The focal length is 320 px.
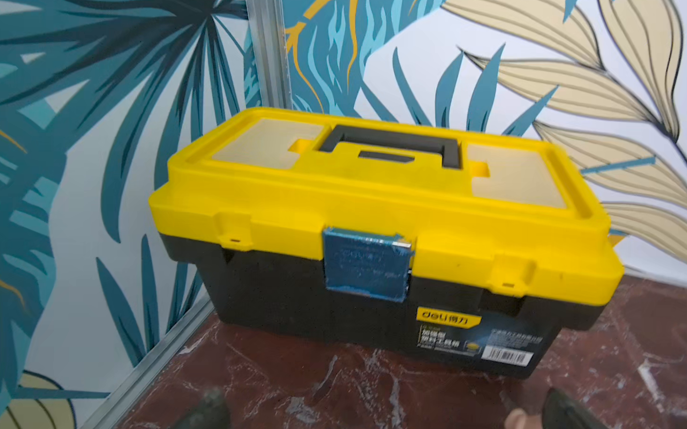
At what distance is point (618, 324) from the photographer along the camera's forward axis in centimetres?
33.3

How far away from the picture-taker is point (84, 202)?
0.30 m

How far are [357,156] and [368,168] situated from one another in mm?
22

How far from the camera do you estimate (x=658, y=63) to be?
0.31 m

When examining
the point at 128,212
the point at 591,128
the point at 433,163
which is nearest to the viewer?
the point at 433,163

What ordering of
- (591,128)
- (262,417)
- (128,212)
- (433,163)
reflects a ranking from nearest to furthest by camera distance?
(433,163) < (262,417) < (128,212) < (591,128)

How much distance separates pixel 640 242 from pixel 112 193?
646 mm

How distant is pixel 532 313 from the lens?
0.721ft

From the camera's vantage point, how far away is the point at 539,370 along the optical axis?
29.8 cm

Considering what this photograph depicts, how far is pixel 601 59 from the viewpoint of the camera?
0.33 meters

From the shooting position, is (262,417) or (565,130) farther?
(565,130)

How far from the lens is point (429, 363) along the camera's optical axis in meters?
0.31

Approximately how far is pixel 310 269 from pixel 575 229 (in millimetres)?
191

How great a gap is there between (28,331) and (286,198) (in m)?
0.24

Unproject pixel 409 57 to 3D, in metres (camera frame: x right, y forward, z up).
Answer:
(0.089, 0.413, 0.194)

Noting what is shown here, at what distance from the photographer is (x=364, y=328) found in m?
0.30

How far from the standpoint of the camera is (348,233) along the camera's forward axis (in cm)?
22.8

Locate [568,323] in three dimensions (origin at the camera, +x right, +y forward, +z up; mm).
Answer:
(170, 217, -77)

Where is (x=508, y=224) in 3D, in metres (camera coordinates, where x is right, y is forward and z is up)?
(0.113, 0.202, -0.006)

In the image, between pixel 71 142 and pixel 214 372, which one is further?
pixel 214 372

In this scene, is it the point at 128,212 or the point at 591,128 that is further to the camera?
the point at 591,128

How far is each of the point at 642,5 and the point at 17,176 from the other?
1.887 ft

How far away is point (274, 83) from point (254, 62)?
3.6 centimetres
